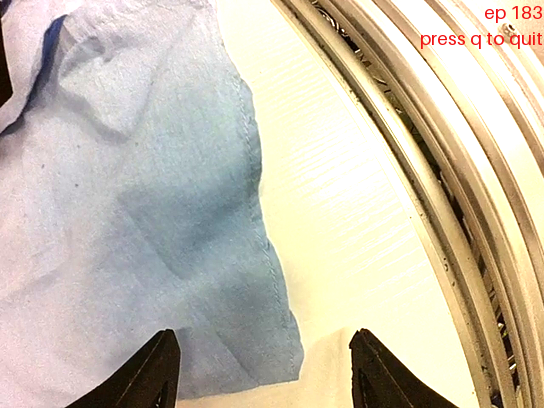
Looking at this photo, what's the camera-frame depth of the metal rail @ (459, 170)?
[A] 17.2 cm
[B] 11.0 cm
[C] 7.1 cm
[B] 11.0 cm
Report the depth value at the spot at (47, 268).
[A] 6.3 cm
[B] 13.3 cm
[B] 13.3 cm
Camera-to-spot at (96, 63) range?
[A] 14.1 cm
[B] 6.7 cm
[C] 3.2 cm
[A] 14.1 cm
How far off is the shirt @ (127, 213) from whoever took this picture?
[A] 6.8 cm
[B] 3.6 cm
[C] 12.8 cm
[C] 12.8 cm
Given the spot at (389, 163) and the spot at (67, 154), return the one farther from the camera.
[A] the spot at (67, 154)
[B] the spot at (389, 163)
[A] the spot at (67, 154)
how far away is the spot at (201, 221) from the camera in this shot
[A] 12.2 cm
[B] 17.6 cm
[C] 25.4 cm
[A] 12.2 cm
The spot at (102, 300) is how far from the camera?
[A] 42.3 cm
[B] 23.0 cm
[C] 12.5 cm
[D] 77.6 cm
[C] 12.5 cm
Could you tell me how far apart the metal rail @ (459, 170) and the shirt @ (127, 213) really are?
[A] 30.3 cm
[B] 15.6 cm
[B] 15.6 cm
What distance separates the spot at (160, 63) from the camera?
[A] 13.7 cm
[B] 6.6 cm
[A] 13.7 cm
